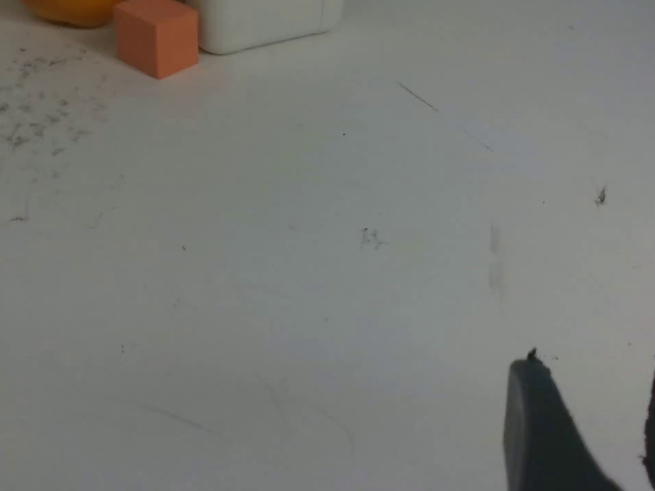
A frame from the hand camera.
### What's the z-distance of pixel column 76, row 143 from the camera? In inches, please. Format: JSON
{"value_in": 13.5}

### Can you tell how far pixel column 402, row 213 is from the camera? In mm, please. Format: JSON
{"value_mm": 337}

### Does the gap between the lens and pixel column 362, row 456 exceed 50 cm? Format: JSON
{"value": false}

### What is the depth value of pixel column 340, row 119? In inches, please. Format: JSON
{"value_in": 15.6}

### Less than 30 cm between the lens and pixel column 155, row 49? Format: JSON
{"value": false}

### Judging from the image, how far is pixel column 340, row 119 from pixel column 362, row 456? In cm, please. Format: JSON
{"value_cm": 22.9}

